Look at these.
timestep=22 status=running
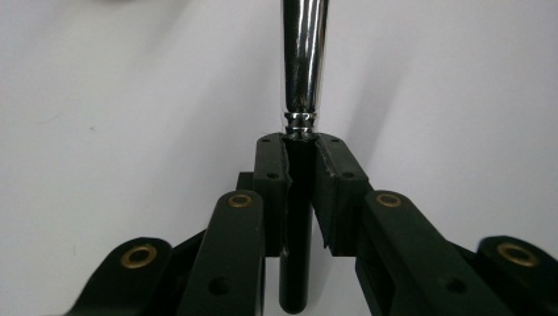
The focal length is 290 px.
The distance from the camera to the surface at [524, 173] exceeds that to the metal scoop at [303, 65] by 5.0 centimeters.
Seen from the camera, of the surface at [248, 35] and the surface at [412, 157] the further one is the surface at [248, 35].
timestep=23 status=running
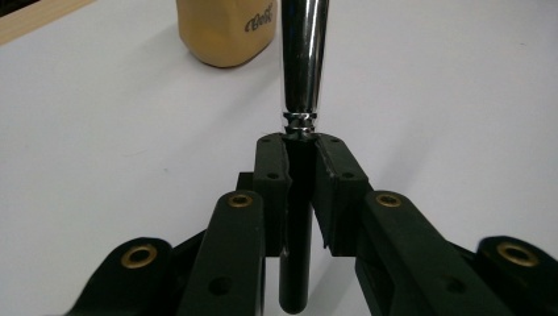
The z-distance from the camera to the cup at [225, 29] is 20.7 centimeters.
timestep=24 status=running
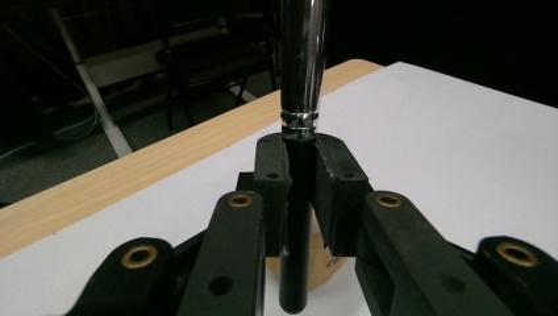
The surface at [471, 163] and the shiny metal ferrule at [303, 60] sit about 32.3 centimeters from each other.
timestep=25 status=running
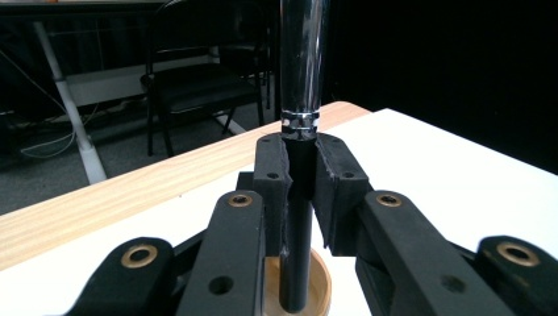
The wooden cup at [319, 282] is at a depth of 15.0 centimeters.
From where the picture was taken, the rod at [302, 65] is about 9.0 centimeters away.
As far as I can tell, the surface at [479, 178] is 35.6 centimeters from the camera.
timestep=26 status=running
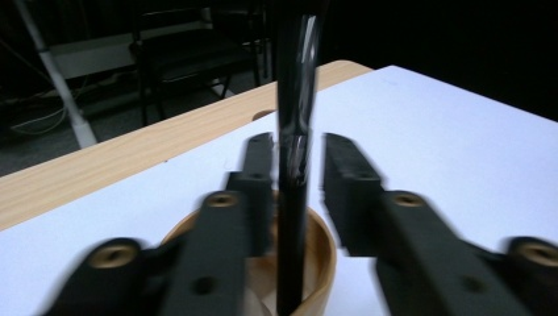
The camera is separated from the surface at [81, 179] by 27.3 centimeters.
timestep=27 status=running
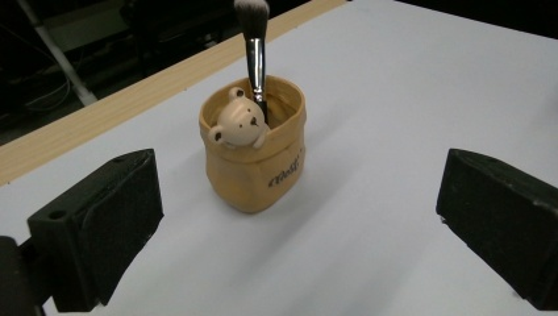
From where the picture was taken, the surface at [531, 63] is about 35.2 centimeters away.
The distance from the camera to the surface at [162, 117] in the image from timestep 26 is 103.8 centimeters.
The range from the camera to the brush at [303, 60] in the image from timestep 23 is 8.9 centimeters.
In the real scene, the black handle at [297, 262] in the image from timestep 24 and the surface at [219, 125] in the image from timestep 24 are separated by 34.9 centimeters, point to point.
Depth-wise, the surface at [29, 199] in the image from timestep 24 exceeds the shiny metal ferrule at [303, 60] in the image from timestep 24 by 23.9 centimeters.
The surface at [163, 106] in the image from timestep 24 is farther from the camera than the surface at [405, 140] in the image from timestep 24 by 133.7 centimeters.
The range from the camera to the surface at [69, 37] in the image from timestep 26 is 142.2 centimeters.
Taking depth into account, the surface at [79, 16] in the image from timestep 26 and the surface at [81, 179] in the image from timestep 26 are 156.4 centimeters apart.
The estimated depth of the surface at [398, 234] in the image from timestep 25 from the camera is 6.2 centimeters.
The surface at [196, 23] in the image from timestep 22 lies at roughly 18.0 centimeters from the camera.
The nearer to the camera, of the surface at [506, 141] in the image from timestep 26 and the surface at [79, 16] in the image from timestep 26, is the surface at [506, 141] in the image from timestep 26.
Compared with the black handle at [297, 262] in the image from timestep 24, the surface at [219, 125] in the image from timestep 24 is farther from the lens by 32.4 centimeters.
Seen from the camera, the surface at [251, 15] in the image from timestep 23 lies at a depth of 20.9 centimeters.
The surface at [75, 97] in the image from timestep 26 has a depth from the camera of 146.7 centimeters.
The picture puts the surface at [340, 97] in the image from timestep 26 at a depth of 37.9 centimeters.
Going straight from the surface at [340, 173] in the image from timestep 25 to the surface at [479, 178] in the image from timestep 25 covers 36.1 centimeters.
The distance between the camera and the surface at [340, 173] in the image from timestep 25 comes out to 8.2 centimeters.
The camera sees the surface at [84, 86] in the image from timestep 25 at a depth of 127.6 centimeters.
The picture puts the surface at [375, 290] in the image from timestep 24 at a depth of 7.1 centimeters.
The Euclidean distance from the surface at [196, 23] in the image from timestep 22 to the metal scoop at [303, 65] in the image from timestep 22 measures 12.2 centimeters.
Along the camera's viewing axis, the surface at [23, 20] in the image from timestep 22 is 18.7 centimeters out.
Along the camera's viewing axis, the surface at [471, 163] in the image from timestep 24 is 32.8 centimeters out.
